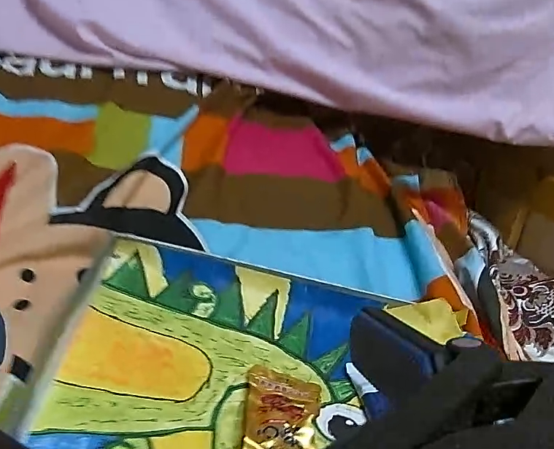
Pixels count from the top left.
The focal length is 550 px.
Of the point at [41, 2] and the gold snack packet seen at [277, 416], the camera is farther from the point at [41, 2].
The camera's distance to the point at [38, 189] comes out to 47.8 centimetres.
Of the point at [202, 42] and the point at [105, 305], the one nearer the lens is the point at [105, 305].
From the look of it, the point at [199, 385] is 41.5 centimetres from the camera.
